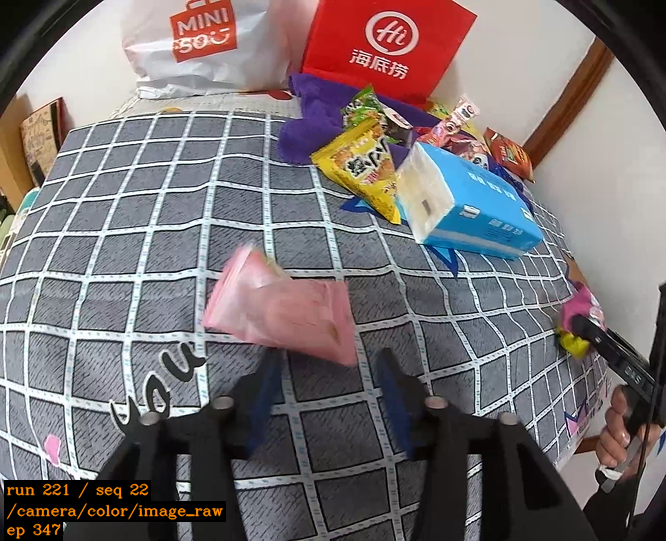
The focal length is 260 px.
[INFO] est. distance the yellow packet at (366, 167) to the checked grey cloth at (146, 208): 6.6 inches
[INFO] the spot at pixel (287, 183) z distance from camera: 7.6 inches
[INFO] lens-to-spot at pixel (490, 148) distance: 19.0 inches
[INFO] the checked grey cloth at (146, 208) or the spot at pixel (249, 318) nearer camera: the spot at pixel (249, 318)
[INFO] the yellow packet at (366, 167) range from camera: 7.0 inches
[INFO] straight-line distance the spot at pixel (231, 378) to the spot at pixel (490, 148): 28.1 inches
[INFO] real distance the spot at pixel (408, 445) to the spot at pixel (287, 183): 7.7 inches
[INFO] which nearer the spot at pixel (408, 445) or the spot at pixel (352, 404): the spot at pixel (408, 445)
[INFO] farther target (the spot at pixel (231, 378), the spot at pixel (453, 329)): the spot at pixel (453, 329)
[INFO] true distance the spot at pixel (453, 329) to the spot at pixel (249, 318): 5.4 inches
